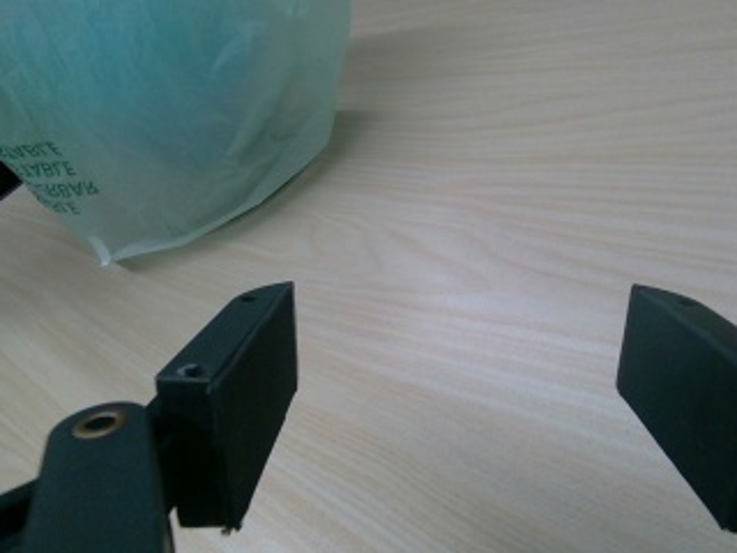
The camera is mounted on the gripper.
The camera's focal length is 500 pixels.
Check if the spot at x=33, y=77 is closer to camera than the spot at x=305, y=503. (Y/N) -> N
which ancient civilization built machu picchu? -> the inca
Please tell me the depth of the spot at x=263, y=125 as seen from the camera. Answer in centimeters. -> 28.8 cm or so.
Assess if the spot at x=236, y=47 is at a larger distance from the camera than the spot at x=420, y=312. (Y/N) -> Y
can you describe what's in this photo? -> two dark gripper jaws stand open over a pale wood-grain surface, with a translucent greenish plastic bag with green printing at the upper left.
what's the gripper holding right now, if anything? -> nothing, it's empty
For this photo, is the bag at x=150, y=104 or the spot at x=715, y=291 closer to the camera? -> The spot at x=715, y=291 is in front.
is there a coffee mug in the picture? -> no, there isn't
